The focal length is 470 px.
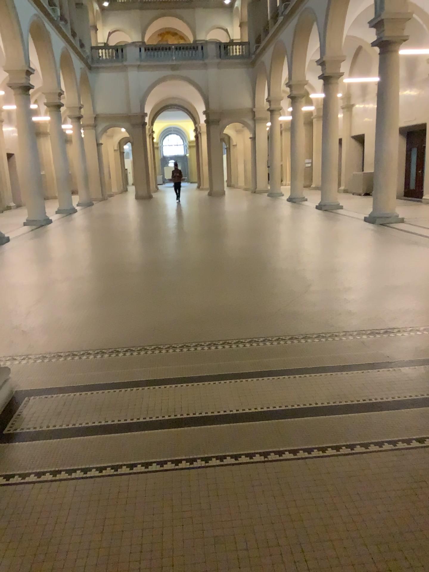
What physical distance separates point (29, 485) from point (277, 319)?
9.19 feet

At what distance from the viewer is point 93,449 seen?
268 cm

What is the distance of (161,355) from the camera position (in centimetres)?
402

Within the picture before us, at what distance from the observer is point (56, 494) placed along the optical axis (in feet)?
7.64

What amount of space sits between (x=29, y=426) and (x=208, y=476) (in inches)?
49.4

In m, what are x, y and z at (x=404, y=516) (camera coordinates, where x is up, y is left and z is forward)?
(-1.04, -0.84, 2.09)

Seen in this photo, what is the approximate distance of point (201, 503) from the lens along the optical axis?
223cm

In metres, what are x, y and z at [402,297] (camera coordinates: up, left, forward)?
(-0.18, -1.97, 4.95)

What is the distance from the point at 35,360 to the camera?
4.03 m

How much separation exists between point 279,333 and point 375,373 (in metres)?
1.06

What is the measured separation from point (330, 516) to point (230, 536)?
0.46m

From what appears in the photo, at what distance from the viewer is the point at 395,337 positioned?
163 inches

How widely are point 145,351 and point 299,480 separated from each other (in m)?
2.08

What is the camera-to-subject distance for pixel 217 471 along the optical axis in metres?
2.42

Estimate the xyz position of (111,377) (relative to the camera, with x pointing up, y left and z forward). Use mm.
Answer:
(-748, 778, 3625)

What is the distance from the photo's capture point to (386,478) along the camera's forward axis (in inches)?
91.7

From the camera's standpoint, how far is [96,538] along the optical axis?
6.66 feet
